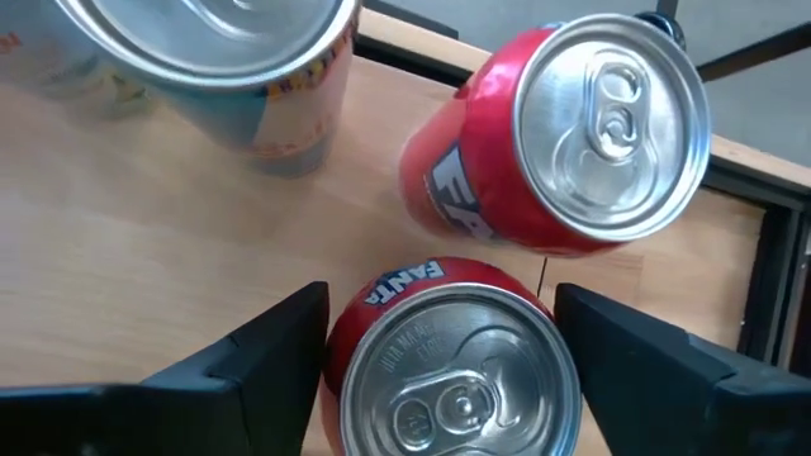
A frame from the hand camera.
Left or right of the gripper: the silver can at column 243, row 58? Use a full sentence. To line up with the silver can at column 243, row 58, the gripper must shift left.
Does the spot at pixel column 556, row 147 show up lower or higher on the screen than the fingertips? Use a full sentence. In the image, the spot at pixel column 556, row 147 appears higher than the fingertips.
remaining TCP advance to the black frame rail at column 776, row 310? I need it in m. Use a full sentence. The black frame rail at column 776, row 310 lies ahead of the gripper tips, along the gripper axis, by 0.170 metres.
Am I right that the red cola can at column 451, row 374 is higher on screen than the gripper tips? No.
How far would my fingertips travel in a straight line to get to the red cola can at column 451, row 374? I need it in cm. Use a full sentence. From the end effector fingertips to the red cola can at column 451, row 374 it is 2.3 centimetres.
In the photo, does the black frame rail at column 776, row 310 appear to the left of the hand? no
